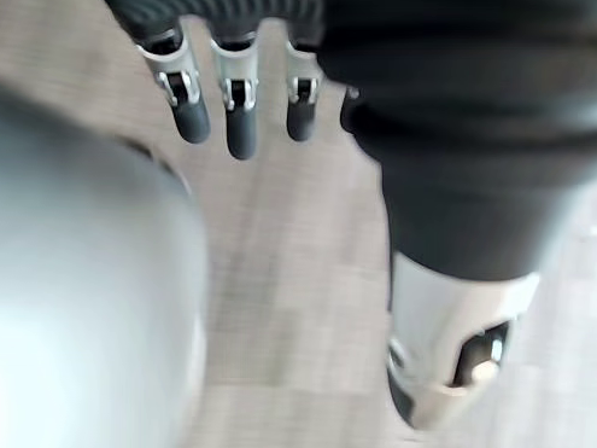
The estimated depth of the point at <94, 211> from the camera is 0.149 metres.
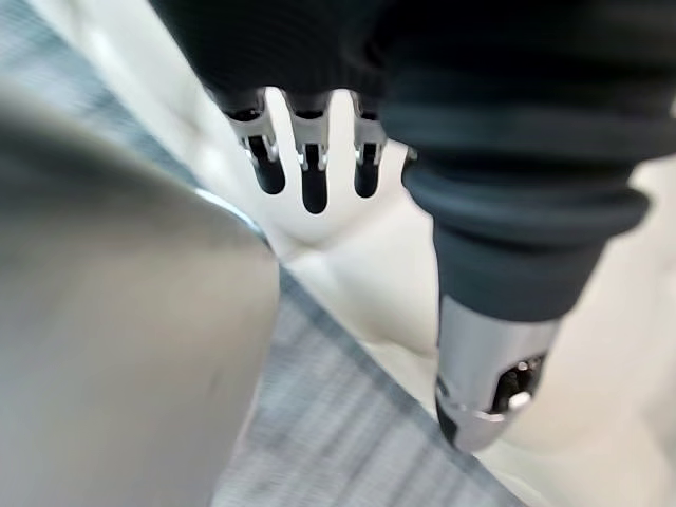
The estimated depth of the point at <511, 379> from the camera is 0.073 metres.
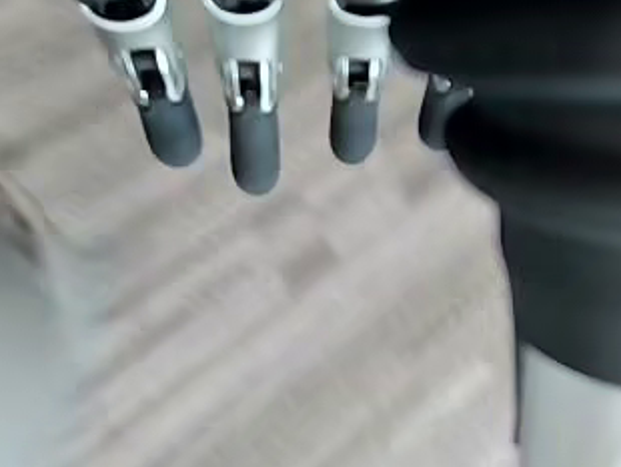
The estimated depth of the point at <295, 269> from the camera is 0.670 metres.
